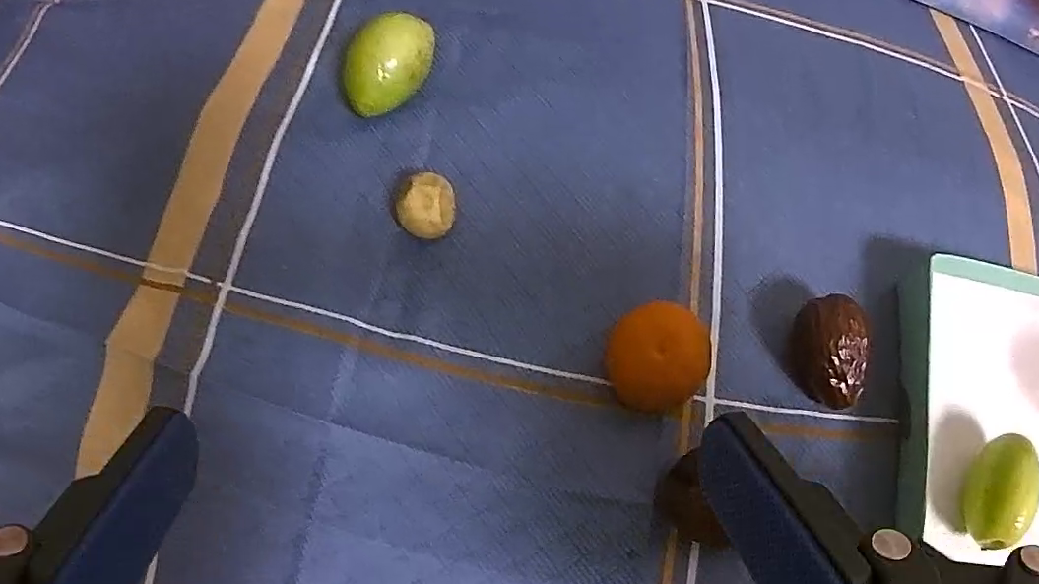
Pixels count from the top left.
Which would a vertical shutter slit moving right-to-left across the frame expose last, the green fruit at (386, 63) or the dark brown wrinkled fruit at (829, 339)?
the green fruit
Would the green fruit at (386, 63) have a smaller row number than the dark brown wrinkled fruit at (829, 339) in an image array where row 0 is the top?
yes
If the dark brown wrinkled fruit at (829, 339) were slid straight up to the top edge of the photo, would it still be in the right half?
yes
